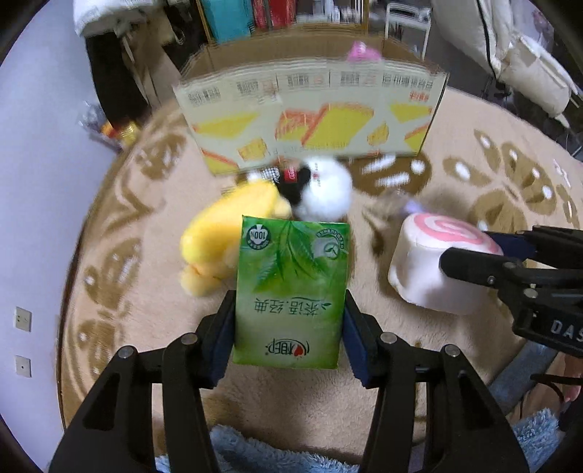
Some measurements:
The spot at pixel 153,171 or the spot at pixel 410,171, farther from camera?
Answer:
The spot at pixel 153,171.
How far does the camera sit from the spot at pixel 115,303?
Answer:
Roughly 7.5 inches.
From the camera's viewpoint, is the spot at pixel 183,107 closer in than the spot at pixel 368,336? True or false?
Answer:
False.
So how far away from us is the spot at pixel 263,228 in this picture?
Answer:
Roughly 4.0 inches.
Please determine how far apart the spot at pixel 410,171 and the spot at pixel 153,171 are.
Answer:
Roughly 13.3 inches.
